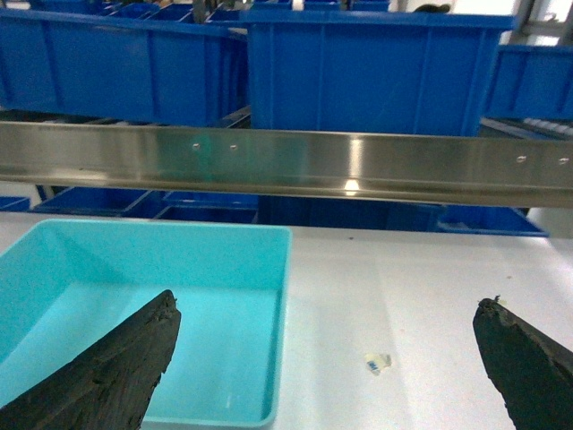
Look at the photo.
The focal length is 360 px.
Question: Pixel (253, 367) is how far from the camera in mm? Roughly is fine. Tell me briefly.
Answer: Along the camera's viewing axis, pixel (253, 367) is 385 millimetres out.

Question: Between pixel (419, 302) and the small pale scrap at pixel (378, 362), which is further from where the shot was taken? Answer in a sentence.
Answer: In terms of distance to the camera, between the small pale scrap at pixel (378, 362) and pixel (419, 302) the larger belongs to pixel (419, 302).

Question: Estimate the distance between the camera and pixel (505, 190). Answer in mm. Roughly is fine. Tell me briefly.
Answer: The depth at pixel (505, 190) is 535 millimetres.

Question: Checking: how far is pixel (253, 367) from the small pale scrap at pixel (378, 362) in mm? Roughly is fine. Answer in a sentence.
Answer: In the real scene, pixel (253, 367) and the small pale scrap at pixel (378, 362) are separated by 135 millimetres, point to point.

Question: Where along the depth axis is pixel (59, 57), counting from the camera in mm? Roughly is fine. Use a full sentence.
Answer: The distance from the camera to pixel (59, 57) comes out to 634 millimetres.

